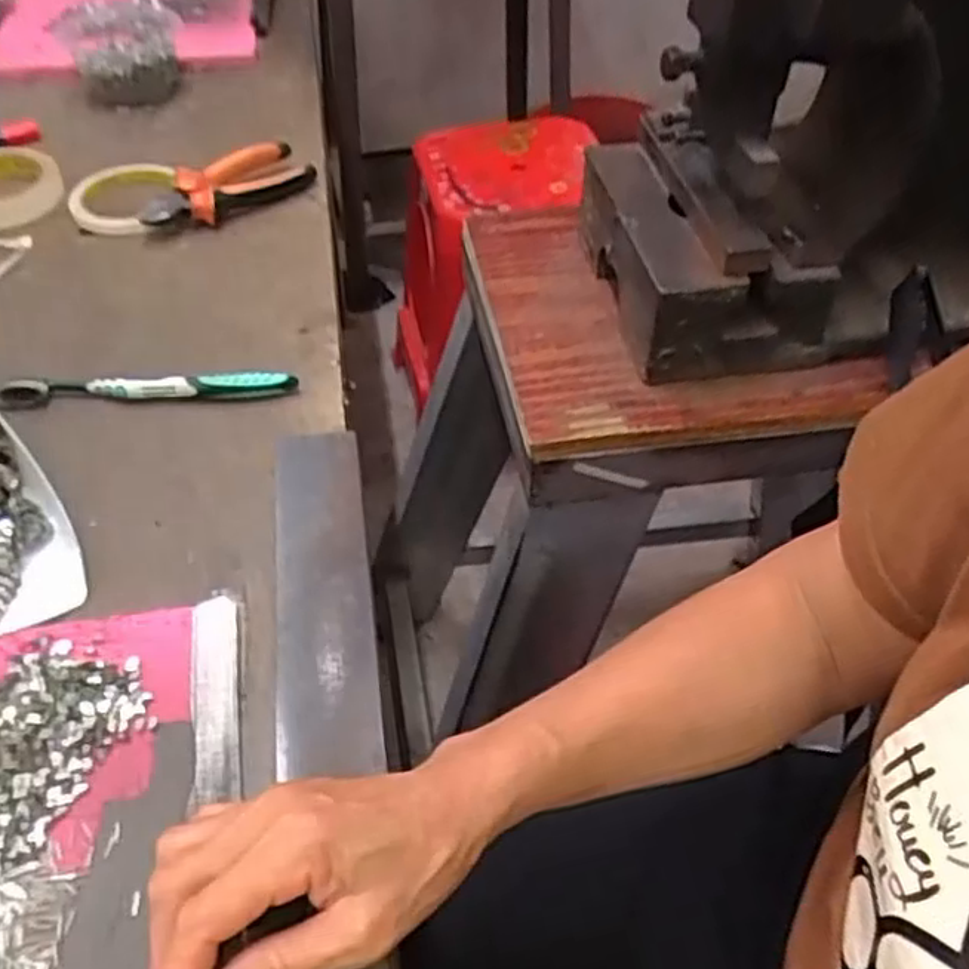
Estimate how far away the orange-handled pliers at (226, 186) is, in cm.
74.0
